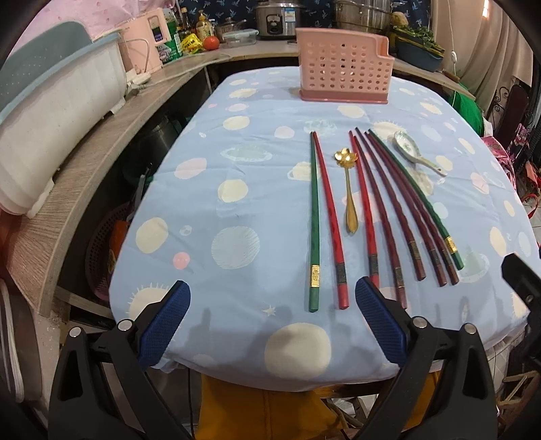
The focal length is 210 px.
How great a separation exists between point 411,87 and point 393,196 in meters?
0.496

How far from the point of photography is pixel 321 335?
14.3cm

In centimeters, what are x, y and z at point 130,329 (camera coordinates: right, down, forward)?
(-5.6, 4.4, 6.0)

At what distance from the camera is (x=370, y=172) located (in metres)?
0.228

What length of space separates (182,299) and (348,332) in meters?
0.127

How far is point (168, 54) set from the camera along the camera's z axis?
545mm

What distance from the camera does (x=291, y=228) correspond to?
0.199m

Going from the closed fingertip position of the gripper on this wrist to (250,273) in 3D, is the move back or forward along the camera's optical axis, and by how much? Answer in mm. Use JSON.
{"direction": "forward", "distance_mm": 47}

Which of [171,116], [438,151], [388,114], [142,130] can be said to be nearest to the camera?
[438,151]

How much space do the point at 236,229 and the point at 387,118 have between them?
1.054ft

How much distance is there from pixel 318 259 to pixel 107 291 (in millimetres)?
500

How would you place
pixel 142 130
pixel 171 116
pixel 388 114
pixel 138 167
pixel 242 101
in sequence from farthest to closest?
pixel 171 116, pixel 138 167, pixel 142 130, pixel 242 101, pixel 388 114

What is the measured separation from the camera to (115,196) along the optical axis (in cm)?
52.0

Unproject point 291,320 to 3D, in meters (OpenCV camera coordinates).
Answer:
(0.016, 0.081, 0.153)

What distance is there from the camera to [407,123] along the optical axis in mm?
289

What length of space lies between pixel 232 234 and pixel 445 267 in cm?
22.6

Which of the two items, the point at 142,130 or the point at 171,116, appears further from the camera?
the point at 171,116

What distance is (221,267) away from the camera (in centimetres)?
18.4

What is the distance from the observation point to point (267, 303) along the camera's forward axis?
0.534ft

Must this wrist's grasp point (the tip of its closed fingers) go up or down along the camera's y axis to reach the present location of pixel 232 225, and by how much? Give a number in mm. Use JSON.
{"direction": "up", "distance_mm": 29}

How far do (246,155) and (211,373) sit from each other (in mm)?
253

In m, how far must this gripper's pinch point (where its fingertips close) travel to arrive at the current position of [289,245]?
0.063

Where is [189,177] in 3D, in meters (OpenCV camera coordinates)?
(-0.106, -0.055, 0.254)

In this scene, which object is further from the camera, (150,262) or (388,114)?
(388,114)

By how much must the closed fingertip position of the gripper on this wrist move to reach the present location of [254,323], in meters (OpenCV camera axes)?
(-0.014, 0.049, 0.023)

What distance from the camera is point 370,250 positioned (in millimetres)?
175

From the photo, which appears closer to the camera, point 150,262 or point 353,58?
point 150,262
